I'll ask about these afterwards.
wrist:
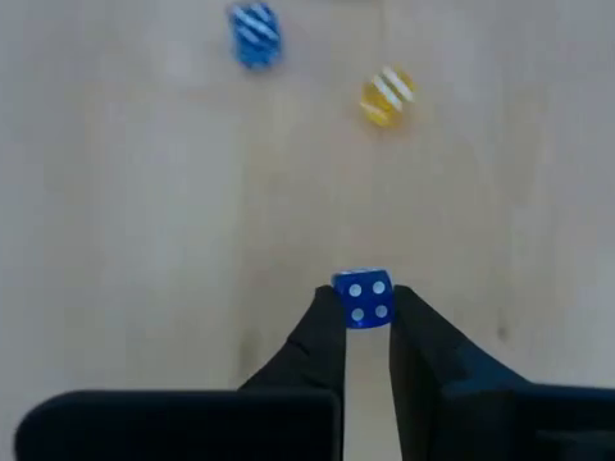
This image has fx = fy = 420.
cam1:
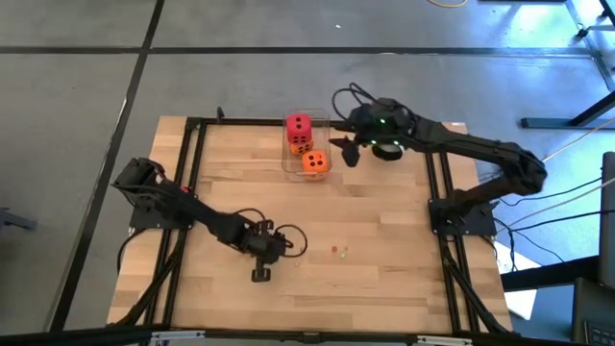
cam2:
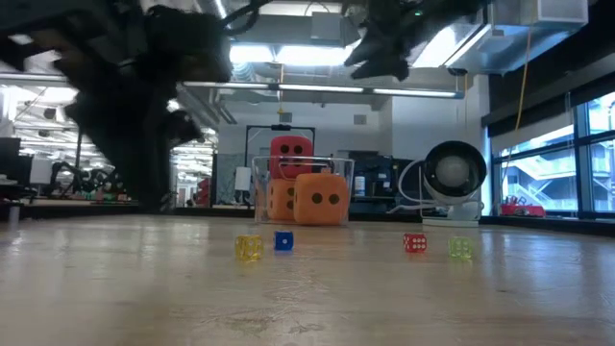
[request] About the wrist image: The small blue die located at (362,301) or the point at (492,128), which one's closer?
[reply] the small blue die located at (362,301)
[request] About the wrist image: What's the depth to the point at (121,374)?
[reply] It's about 14.1 centimeters away.
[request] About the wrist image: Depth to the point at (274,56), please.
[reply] Close to 15.1 centimeters.
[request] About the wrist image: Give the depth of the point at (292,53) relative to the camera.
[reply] 15.2 centimeters or so.
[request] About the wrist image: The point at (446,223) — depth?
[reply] Depth: 15.0 centimeters.
